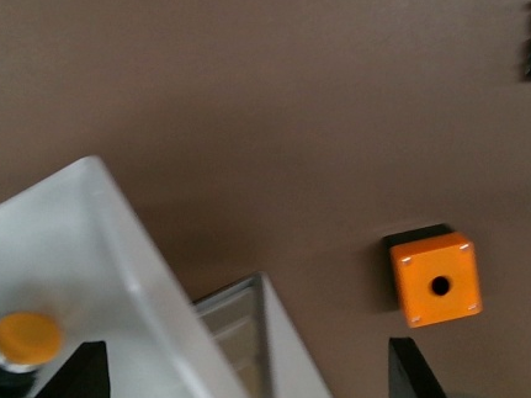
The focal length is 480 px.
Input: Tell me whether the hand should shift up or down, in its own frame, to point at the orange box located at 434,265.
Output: Move the gripper down.
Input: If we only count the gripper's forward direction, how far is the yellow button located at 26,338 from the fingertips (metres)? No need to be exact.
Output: About 0.11m along the axis.
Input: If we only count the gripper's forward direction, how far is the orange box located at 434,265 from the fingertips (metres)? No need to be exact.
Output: About 0.29m along the axis.
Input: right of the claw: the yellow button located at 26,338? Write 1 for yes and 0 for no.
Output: 0
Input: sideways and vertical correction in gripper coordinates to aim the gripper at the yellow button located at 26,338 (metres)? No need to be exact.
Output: Move 0.14m left and 0.05m down.
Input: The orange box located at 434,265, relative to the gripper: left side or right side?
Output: Pretty sure it's right.
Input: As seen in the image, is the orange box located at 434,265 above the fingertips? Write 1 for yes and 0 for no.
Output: 1.
